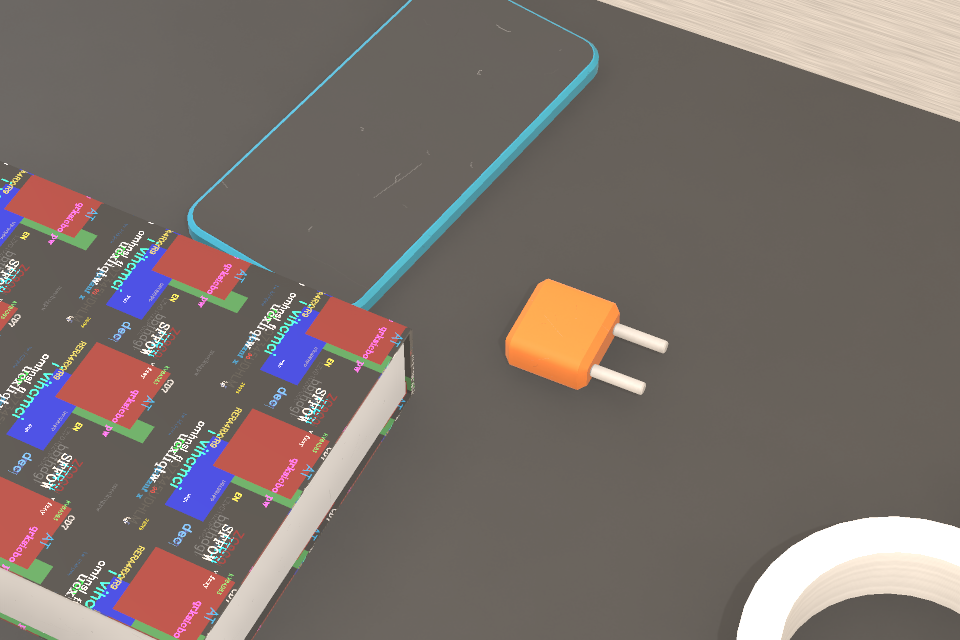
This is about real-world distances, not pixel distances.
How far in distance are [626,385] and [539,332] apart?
34mm

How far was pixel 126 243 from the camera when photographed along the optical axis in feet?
2.729

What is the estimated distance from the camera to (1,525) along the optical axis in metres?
0.764

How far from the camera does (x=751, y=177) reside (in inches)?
35.29

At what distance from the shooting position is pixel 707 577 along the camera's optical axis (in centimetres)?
79.4

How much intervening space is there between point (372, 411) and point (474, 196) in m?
0.109

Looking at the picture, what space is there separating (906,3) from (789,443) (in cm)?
39.8

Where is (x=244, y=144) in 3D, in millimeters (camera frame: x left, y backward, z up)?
(85, -906, 63)

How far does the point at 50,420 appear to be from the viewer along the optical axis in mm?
788

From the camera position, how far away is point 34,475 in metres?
0.775

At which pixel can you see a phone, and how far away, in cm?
[395,145], 89.5 cm

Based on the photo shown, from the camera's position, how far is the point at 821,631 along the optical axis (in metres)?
0.782

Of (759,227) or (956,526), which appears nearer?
(956,526)

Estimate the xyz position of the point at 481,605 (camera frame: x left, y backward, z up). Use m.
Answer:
(0.000, -0.787, -0.089)

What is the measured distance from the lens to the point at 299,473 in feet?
2.544

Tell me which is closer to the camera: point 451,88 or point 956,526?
point 956,526

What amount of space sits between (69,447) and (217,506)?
0.171ft

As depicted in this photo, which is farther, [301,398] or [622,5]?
[622,5]
